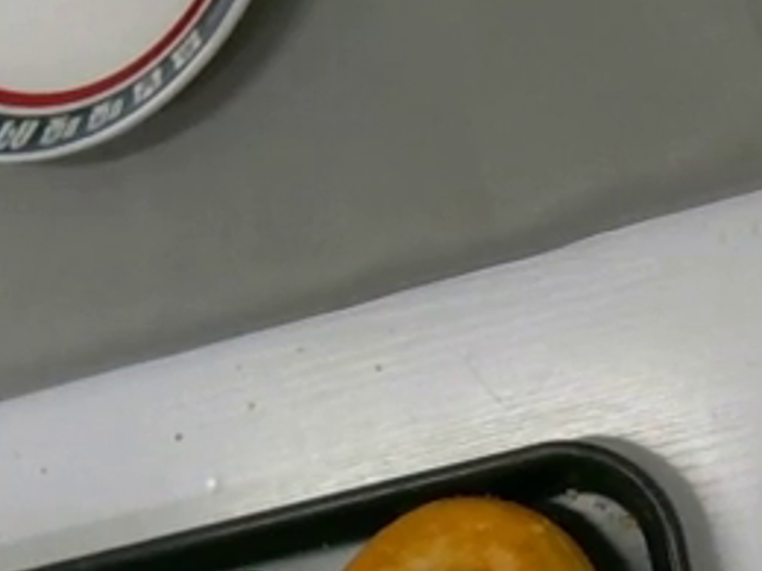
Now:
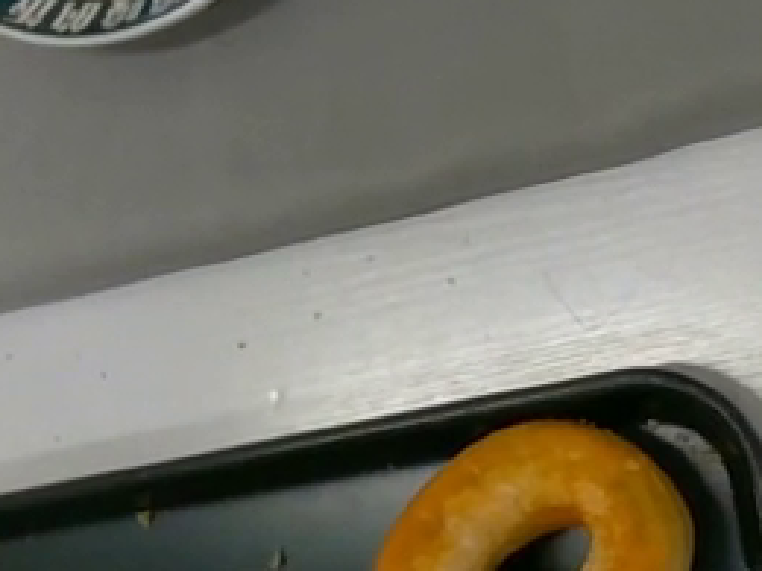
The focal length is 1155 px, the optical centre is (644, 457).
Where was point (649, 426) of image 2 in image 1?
[566, 496]
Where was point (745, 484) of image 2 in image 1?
[661, 546]
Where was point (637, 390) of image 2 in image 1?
[557, 462]
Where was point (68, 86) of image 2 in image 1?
[7, 199]
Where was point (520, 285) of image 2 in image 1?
[442, 370]
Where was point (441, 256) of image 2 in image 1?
[367, 345]
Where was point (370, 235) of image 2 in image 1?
[300, 329]
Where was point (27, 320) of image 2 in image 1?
out of view
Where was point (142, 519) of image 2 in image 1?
out of view
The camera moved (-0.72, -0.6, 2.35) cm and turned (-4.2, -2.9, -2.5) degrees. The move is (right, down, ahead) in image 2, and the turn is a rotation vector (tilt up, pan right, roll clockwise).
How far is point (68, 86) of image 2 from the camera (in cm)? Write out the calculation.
In image 1: (7, 199)
Lens distortion: too large to triangulate
Depth by eye ≈ 38.4 cm
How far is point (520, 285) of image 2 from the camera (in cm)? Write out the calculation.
In image 1: (442, 370)
Lens distortion: small
With the camera's turn undone = (442, 370) rotated by (4.2, 2.9, 2.5) degrees = (506, 278)
Shift in x = 506 - 520 = -14 px
Pixels from centre = 506 - 644 = -138 px
Depth = (focal length * move right - pixels from centre * move ahead) / shift = (1155 * (-0.72) - (-138) * 2.35) / (-14) = (-831.6 - (-324.3)) / (-14) = -507.3 / (-14) = 36.2 cm
